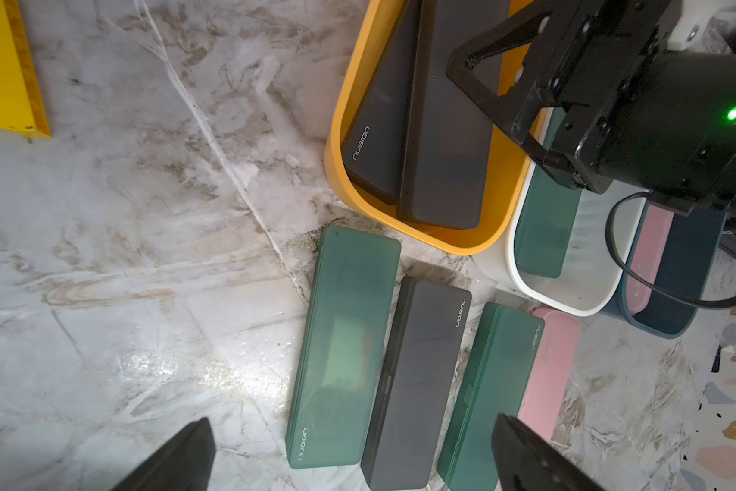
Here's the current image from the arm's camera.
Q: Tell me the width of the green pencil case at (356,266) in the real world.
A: Maybe 2.9 inches.
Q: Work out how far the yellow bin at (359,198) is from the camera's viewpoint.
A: The depth is 7.7 inches.
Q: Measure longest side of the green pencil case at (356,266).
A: Roughly 7.6 inches.
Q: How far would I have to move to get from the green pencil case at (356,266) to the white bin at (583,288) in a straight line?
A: I get 10.1 inches.
